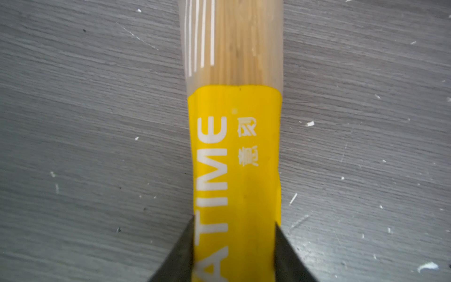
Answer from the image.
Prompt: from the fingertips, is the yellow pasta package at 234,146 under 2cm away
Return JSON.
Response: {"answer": false}

